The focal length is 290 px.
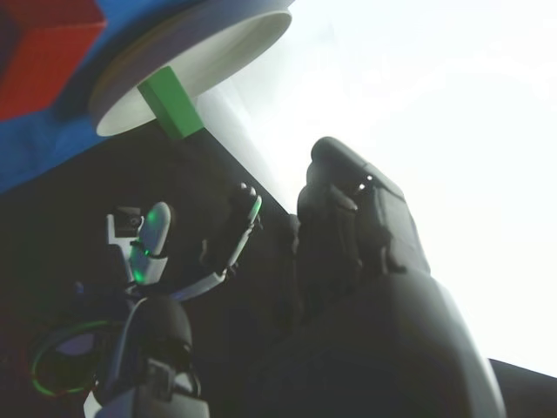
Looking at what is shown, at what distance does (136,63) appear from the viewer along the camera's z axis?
170 mm

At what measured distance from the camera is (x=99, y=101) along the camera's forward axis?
19.2 centimetres

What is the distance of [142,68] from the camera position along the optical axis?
16.9cm

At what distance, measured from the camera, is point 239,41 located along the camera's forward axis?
29.7 centimetres

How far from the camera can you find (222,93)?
1.677 ft
